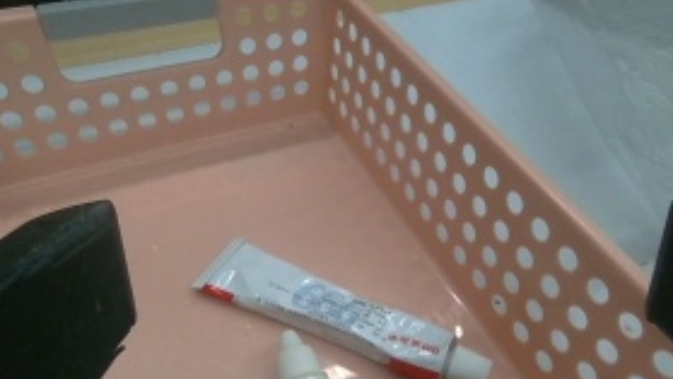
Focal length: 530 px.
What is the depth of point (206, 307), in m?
0.234
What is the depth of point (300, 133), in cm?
31.5
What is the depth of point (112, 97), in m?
0.264
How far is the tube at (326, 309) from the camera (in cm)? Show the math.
Real size: about 13.3 cm
Opposite edges: (213, 262), (489, 377)
Apparent size = sqrt((489 - 213)^2 + (377 - 262)^2) = 299 px
Distance from the camera = focal length * real size / apparent size = 530 * 13.3 / 299 = 23.6 cm
